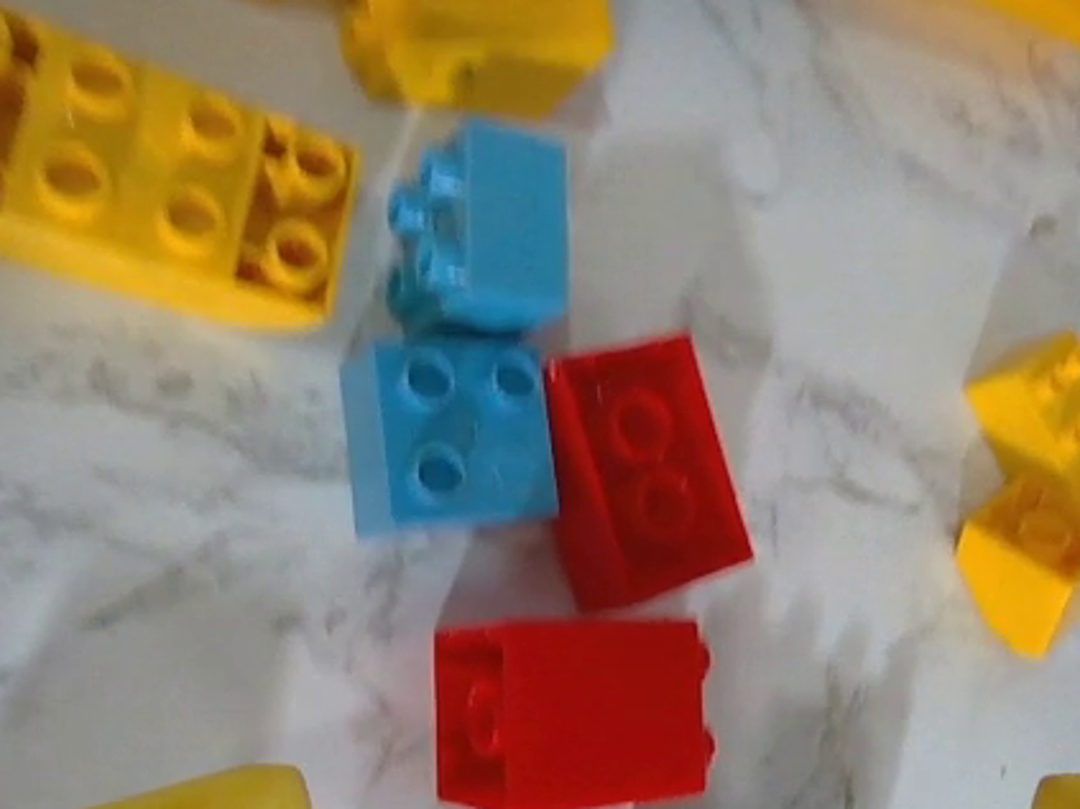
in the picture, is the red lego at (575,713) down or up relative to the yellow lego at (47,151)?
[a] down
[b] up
[a] down

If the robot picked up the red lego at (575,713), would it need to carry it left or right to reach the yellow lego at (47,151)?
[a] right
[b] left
[b] left

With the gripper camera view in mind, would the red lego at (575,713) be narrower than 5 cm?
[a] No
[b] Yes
[b] Yes

